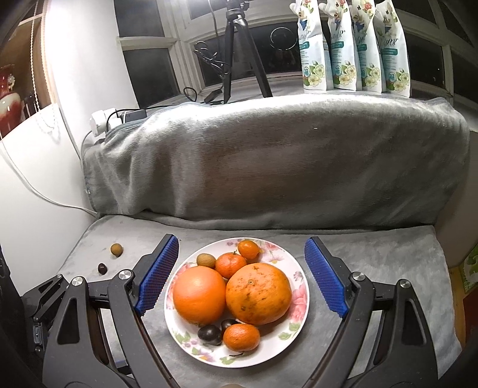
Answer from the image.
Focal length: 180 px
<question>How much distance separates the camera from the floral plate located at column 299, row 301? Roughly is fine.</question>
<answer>Close to 17 centimetres.</answer>
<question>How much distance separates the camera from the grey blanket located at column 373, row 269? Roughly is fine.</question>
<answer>Close to 18 centimetres.</answer>
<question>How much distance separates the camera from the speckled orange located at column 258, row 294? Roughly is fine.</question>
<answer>Close to 16 centimetres.</answer>
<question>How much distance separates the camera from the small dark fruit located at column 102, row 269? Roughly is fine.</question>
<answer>Close to 27 centimetres.</answer>
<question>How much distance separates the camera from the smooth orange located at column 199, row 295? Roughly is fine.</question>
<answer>Close to 17 centimetres.</answer>
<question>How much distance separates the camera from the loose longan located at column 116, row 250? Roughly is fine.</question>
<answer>Close to 30 centimetres.</answer>
